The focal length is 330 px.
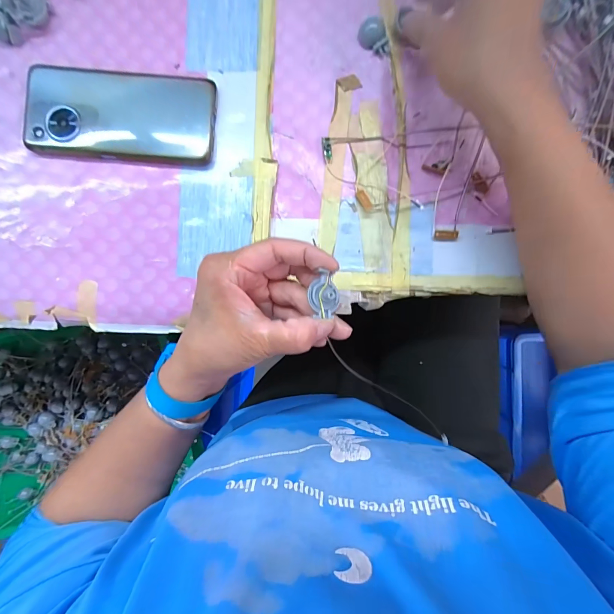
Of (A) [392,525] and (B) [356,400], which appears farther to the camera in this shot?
(B) [356,400]

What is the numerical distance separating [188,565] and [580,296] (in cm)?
30.9

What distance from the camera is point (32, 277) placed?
0.302 metres

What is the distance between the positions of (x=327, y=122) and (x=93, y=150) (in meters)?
0.215

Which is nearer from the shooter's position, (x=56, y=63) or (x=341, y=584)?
(x=341, y=584)

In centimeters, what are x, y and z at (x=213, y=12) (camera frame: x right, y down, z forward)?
(-8.6, -27.1, 30.2)

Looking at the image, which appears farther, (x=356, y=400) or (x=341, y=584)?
(x=356, y=400)

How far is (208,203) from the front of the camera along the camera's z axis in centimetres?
30.7

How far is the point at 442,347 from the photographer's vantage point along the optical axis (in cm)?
43.2

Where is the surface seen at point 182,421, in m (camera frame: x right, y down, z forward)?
(-0.104, 0.096, 0.274)

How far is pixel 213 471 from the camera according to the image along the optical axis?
0.779ft

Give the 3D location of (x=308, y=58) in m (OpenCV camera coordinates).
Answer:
(0.001, -0.230, 0.304)

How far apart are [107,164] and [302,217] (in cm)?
18.5

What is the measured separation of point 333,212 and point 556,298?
19.4cm

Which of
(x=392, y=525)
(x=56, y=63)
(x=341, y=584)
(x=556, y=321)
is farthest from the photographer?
(x=56, y=63)

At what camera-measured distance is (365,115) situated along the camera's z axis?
30.3 centimetres

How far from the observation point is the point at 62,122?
29.3 cm

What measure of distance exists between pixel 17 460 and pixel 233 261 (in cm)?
75.8

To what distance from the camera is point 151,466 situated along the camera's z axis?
0.279 m

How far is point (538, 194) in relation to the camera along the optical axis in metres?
0.237

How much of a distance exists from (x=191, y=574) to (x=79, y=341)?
63.0cm

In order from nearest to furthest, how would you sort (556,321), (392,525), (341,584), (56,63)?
(341,584), (392,525), (556,321), (56,63)

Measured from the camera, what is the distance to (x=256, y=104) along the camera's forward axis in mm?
303
